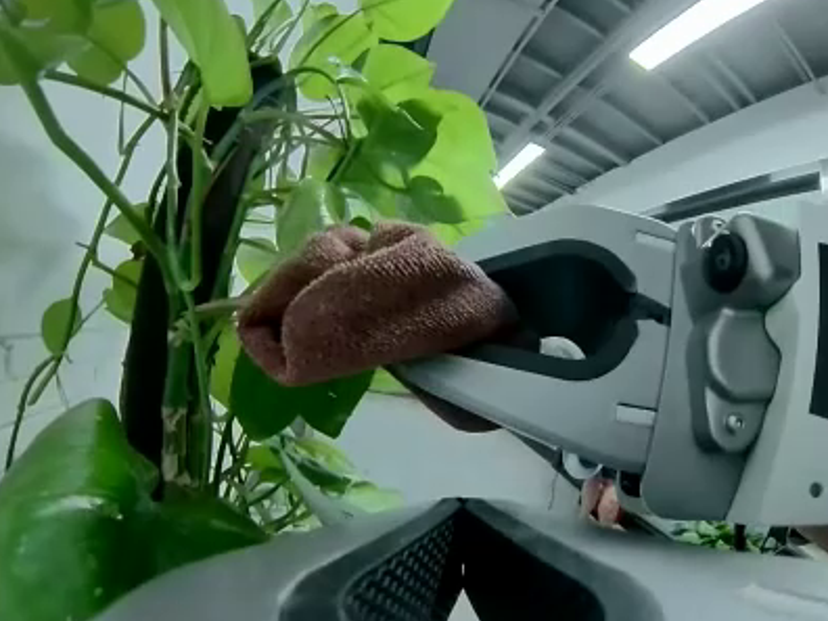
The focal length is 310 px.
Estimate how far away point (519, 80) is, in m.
2.170
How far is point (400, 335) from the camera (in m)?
0.107
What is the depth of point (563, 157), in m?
3.077
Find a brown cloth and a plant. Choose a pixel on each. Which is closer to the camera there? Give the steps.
Brown cloth: pixel (358, 304), depth ≈ 9.9 cm
Plant: pixel (291, 124), depth ≈ 25.6 cm
Comparison: 9.9 < 25.6
Closer: brown cloth
